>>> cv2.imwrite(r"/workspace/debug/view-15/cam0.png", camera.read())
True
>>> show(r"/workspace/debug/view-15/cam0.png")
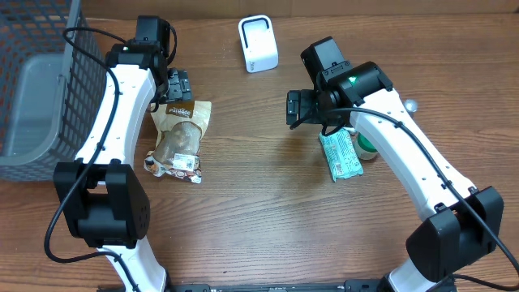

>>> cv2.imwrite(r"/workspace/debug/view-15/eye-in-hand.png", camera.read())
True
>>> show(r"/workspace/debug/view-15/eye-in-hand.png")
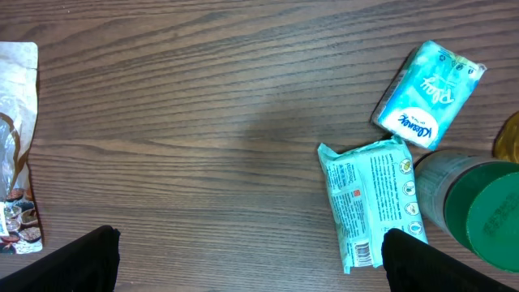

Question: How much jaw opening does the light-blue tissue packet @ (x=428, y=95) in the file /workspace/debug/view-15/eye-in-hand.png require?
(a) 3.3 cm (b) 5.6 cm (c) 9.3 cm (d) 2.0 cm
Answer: b

